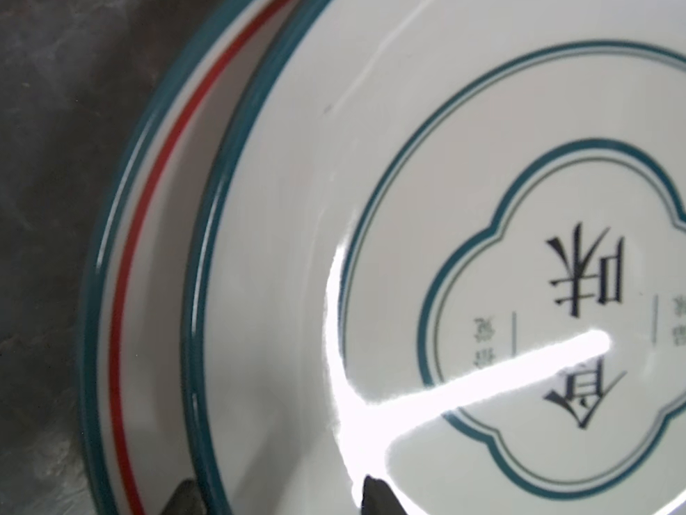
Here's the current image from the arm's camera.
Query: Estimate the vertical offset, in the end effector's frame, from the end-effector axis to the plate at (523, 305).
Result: up 1.8 cm
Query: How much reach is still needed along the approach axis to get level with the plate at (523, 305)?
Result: approx. 3.7 cm
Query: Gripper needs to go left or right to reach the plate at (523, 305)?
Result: right
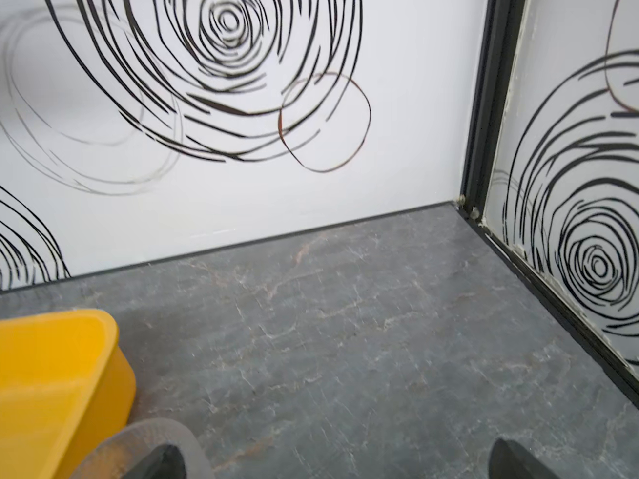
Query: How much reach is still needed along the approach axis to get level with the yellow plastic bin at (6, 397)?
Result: approx. 16.2 cm
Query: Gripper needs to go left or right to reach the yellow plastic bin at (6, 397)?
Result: left
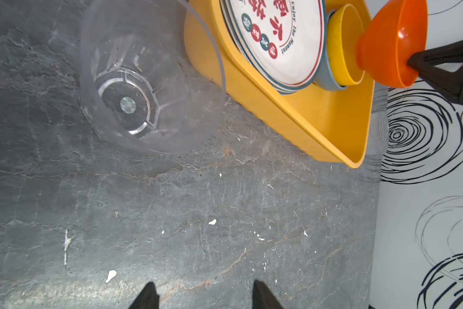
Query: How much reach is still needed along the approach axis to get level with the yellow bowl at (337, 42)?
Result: approx. 27.8 cm
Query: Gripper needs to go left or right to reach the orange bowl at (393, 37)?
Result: right
